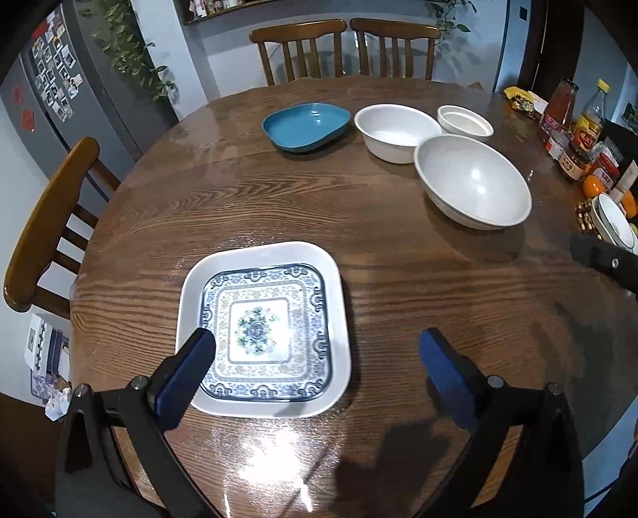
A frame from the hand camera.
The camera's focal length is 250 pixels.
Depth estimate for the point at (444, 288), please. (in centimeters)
about 21.0 cm
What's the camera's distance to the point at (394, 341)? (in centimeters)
about 19.3 cm
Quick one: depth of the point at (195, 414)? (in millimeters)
about 170 mm
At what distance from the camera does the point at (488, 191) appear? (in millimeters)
about 243 mm
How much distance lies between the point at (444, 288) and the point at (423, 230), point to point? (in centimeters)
about 6.9 cm
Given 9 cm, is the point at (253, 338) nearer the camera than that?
no
